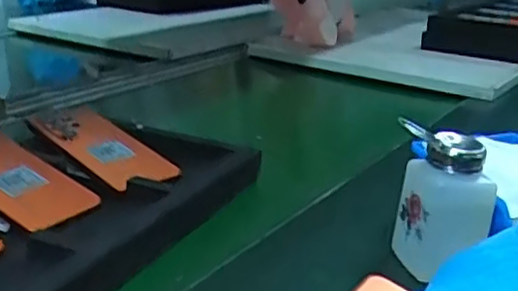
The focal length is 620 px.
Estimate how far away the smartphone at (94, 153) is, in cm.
64.1
